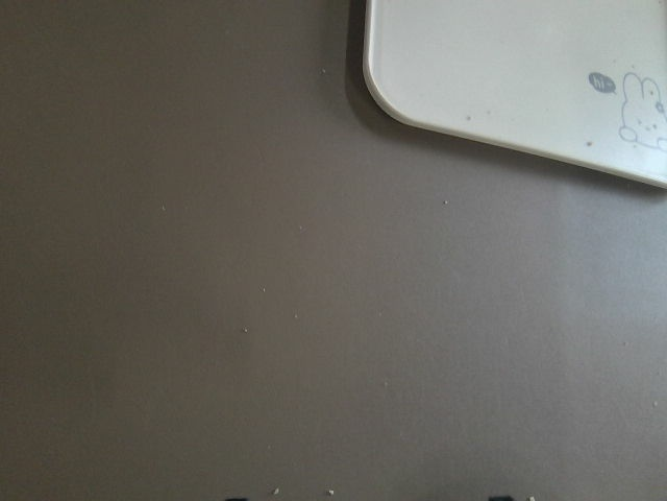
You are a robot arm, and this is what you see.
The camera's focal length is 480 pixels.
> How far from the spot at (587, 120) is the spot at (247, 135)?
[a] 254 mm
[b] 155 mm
[a]
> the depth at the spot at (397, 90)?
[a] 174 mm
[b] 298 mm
[b]
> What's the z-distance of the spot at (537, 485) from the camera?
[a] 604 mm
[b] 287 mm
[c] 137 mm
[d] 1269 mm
[b]
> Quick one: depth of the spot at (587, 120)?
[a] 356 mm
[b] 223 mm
[a]
